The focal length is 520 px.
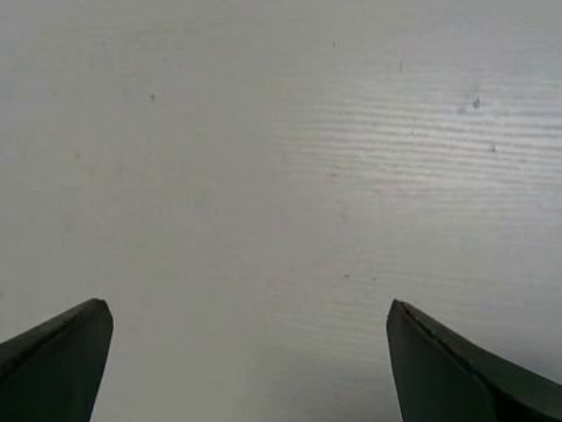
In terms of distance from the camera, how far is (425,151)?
251 mm

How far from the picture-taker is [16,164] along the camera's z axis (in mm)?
373

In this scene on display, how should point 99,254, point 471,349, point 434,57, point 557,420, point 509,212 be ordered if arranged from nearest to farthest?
point 557,420 < point 471,349 < point 509,212 < point 434,57 < point 99,254

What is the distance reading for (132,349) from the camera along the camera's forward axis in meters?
0.315

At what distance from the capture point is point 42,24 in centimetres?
37.0

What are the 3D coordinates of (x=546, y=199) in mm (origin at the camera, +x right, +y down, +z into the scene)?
(115, -5, 227)

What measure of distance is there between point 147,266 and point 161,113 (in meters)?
0.094

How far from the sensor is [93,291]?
33.3cm

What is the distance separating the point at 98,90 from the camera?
0.342 metres

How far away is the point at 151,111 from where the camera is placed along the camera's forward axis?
32.2 cm

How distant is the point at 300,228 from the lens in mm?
275

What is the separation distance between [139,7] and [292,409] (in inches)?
10.22

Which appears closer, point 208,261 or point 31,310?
point 208,261

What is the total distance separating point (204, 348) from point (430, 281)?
0.134 metres

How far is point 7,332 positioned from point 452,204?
31.9cm

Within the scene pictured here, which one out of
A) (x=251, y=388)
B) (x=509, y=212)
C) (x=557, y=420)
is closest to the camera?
(x=557, y=420)

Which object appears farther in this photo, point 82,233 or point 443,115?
point 82,233

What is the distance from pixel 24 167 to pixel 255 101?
188 mm

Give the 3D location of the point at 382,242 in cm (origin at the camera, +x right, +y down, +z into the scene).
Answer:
(5.0, 1.6, 25.5)

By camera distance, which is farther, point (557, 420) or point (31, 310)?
point (31, 310)

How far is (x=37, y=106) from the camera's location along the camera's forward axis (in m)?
0.367

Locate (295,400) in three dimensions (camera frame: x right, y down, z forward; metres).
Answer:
(0.008, 0.100, 0.268)

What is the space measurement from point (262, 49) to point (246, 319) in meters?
0.149
